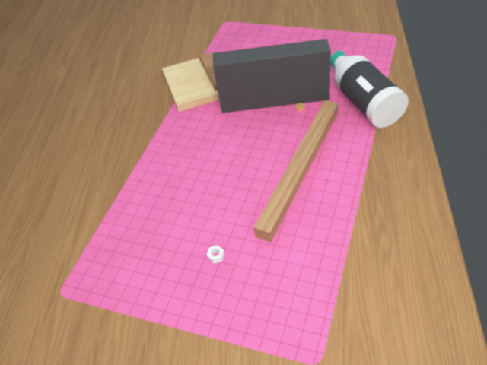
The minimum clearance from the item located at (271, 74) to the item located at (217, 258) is 276 mm.
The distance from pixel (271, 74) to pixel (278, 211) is 244 mm.
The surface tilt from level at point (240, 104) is 90 degrees.
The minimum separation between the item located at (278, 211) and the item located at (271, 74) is 23 mm.
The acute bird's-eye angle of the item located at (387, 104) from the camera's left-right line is 66 degrees.
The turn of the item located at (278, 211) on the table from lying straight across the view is 64 degrees.
